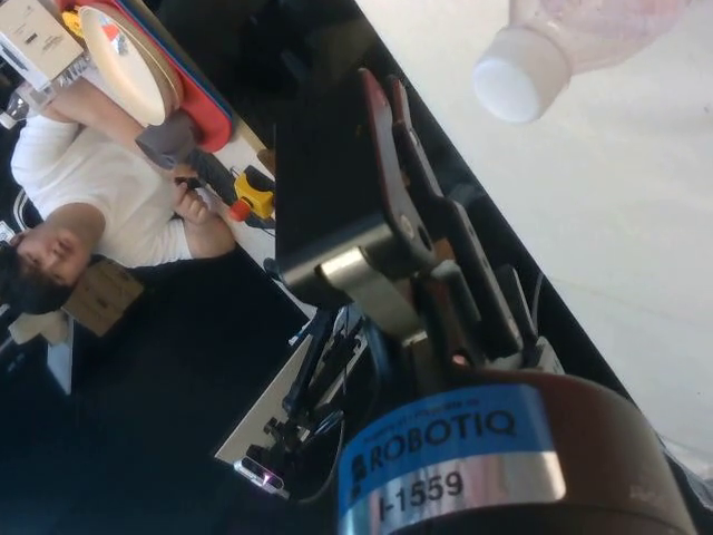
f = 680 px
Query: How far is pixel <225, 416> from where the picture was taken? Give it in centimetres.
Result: 286.2 centimetres
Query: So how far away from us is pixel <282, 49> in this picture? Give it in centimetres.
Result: 181.0 centimetres
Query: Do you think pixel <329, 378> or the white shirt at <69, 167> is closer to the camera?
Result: Pixel <329, 378>
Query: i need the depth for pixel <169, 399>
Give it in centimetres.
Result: 304.1 centimetres
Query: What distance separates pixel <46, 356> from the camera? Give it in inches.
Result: 140.6 inches
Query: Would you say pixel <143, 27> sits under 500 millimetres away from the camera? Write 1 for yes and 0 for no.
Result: 0
